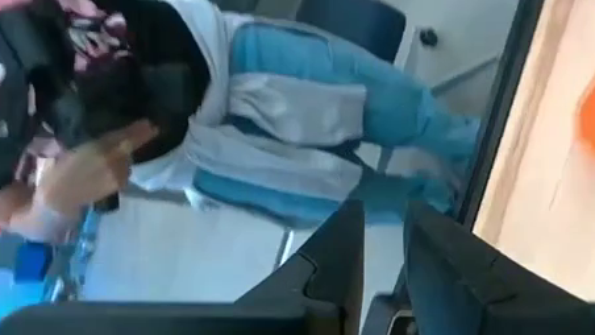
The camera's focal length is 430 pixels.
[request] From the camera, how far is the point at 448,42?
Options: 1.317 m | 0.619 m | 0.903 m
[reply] 1.317 m
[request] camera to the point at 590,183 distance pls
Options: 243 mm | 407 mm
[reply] 243 mm
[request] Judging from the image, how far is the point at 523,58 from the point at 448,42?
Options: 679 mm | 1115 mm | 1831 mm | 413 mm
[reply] 1115 mm
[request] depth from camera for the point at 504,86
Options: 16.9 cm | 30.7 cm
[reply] 30.7 cm
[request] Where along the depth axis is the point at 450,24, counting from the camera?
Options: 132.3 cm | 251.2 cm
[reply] 132.3 cm
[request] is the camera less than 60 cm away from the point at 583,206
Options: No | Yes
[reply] Yes
